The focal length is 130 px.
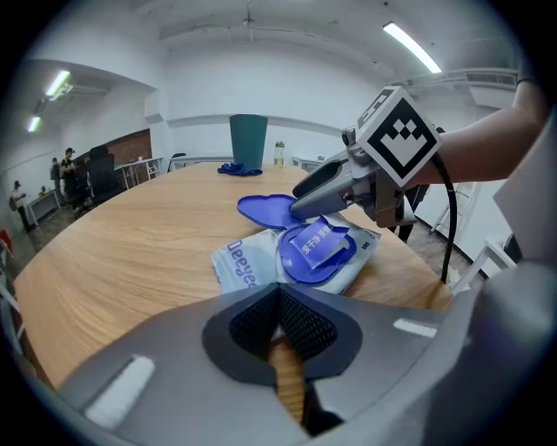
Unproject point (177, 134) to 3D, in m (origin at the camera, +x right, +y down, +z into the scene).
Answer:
(-2.028, -1.716, 1.987)

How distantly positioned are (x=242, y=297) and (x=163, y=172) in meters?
3.49

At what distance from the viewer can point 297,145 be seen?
240.4cm

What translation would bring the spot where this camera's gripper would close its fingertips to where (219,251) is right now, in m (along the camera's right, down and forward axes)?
(-0.071, -0.019, 0.022)

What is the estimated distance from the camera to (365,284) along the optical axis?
0.12 meters

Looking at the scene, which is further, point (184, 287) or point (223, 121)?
point (223, 121)

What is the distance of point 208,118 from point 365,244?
3.02 m

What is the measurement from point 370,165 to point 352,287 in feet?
0.41

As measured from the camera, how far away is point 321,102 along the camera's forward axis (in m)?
1.95

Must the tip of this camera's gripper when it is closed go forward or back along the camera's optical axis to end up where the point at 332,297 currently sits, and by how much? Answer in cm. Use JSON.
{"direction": "back", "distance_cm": 3.6}

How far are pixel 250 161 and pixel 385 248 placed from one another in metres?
0.71

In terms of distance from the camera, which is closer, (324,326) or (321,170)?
(324,326)

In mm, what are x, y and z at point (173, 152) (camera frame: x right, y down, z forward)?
(-2196, -1397, 2144)

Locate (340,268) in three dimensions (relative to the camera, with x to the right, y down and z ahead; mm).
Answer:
(60, 48, 115)

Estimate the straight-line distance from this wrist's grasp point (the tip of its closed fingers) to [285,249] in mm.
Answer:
29

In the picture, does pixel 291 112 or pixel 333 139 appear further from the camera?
pixel 333 139

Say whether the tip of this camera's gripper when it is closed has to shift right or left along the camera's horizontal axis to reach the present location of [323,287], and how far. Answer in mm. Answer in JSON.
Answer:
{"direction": "right", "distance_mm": 31}

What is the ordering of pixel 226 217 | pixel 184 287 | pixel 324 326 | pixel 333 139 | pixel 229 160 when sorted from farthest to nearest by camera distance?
pixel 333 139
pixel 229 160
pixel 226 217
pixel 184 287
pixel 324 326

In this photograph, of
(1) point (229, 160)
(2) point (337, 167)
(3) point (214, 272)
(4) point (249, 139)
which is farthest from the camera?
(1) point (229, 160)

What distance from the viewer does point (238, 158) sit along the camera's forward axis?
2.220 ft

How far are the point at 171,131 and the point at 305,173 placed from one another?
3022 millimetres

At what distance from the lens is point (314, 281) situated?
106 mm

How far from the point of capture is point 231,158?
1.68 m

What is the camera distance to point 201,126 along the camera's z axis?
2.01 meters

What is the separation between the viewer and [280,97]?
1877 millimetres

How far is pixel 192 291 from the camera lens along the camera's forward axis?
3.94 inches
